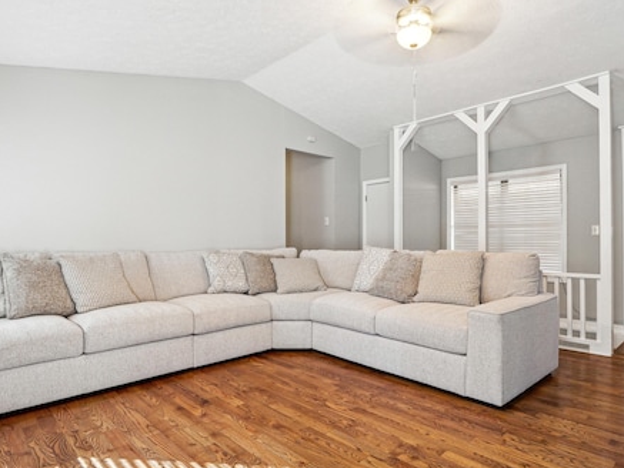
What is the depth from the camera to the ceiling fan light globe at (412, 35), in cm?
290.2
